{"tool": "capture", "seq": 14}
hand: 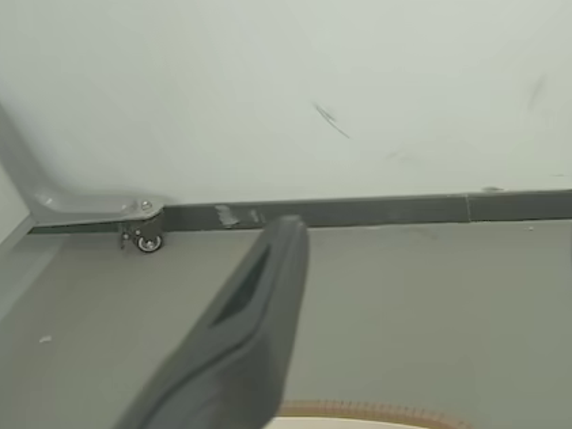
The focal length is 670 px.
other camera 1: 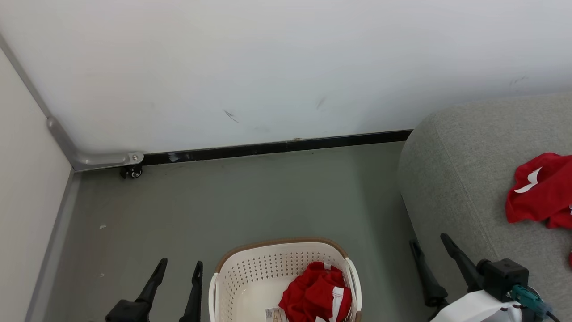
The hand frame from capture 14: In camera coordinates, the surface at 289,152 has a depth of 92 cm.
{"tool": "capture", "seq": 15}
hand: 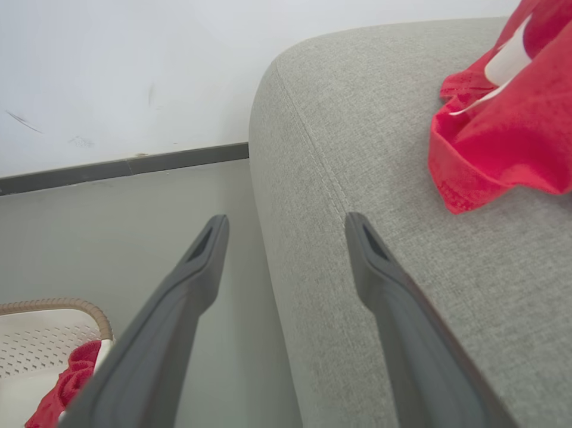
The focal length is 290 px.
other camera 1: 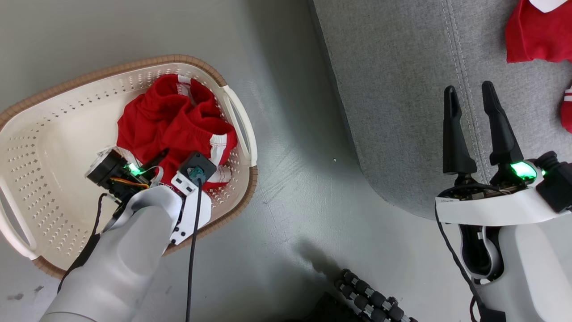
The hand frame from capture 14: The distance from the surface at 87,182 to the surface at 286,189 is 32 cm.
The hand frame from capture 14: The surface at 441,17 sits 74 cm from the camera.
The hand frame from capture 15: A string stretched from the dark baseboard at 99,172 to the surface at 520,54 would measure 77 cm.
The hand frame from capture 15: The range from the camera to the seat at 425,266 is 14 cm.
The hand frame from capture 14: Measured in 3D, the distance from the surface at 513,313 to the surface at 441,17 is 35 cm.
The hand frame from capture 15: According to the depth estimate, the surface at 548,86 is 12 cm from the camera.
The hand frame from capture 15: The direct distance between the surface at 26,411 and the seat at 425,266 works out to 55 cm.
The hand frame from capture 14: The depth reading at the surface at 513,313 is 75 cm.
